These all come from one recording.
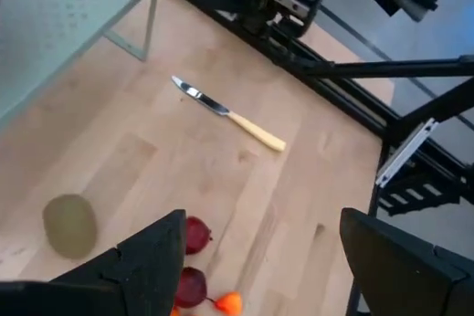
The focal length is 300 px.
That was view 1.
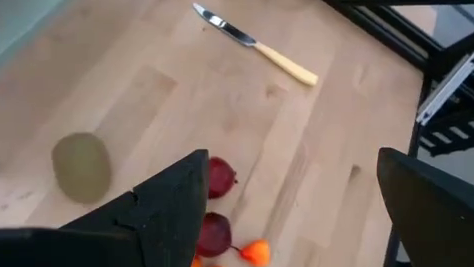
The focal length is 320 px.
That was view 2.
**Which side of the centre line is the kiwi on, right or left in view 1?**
left

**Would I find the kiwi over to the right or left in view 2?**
left

